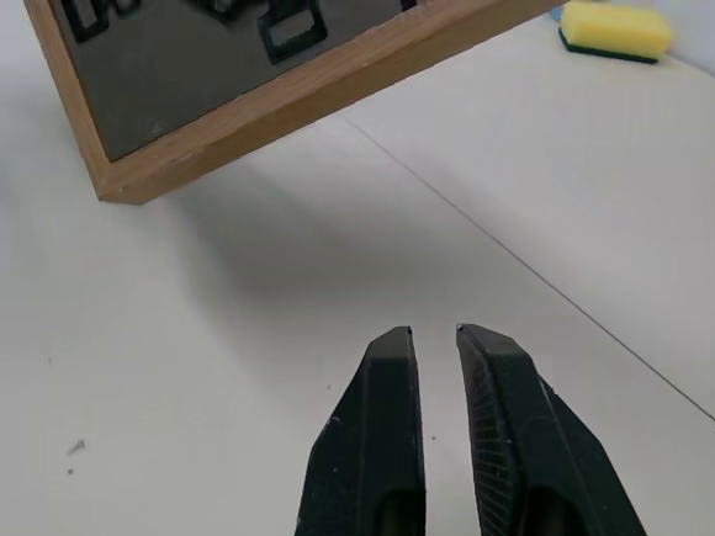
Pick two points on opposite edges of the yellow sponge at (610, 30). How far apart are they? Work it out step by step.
Actual span ≈ 10.9 cm
Endpoints: (562, 23), (670, 39)
Span in pixels = √((670 - 562)² + (39 - 23)²) = 109 px
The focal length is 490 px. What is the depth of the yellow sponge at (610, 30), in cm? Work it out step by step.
Distance from the camera = focal length × actual span / span in pixels = 490 × 10.9 / 109 = 49.0 cm
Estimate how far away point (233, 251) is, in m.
0.243
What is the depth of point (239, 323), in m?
0.217
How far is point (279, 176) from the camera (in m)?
0.289
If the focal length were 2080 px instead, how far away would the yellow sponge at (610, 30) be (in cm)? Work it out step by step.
Distance from the camera = focal length × actual span / span in pixels = 2080 × 10.9 / 109 = 208.0 cm
